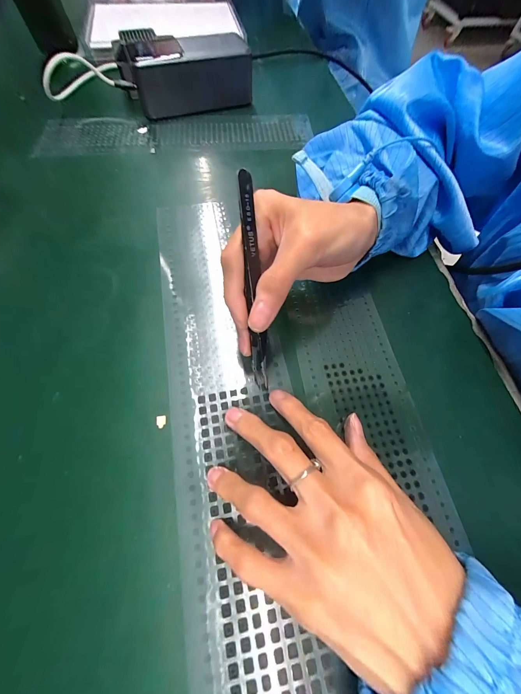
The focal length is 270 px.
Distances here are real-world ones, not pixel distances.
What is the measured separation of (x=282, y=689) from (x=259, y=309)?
0.579 feet

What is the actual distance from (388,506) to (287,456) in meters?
0.05

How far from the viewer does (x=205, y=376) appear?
18.4 centimetres

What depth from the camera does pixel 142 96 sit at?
28.9cm

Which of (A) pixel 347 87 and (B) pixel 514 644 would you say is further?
(A) pixel 347 87

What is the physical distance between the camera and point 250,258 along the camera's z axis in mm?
143

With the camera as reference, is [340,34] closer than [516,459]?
No

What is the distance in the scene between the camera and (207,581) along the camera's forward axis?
0.14m

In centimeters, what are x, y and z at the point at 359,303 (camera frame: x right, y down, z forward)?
(8.9, -3.9, 23.4)

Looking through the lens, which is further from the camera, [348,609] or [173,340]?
[173,340]

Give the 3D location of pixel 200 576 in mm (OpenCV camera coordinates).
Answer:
(-31, 117, 141)

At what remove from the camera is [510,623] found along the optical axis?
0.10 metres

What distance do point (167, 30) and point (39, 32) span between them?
20.5 centimetres

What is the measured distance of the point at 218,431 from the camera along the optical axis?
0.17 meters

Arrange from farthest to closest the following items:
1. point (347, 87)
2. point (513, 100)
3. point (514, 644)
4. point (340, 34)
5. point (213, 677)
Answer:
point (347, 87) > point (340, 34) > point (513, 100) > point (213, 677) > point (514, 644)

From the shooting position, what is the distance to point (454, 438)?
22.4cm

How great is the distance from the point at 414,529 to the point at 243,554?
0.243 feet

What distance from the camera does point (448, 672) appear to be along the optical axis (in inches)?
3.44

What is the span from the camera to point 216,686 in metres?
0.13

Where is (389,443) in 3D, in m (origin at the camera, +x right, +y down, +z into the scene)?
(0.082, 0.061, 0.168)

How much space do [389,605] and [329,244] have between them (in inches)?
6.18

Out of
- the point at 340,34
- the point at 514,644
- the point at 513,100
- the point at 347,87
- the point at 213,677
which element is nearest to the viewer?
the point at 514,644

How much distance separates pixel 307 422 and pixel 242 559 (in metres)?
0.07
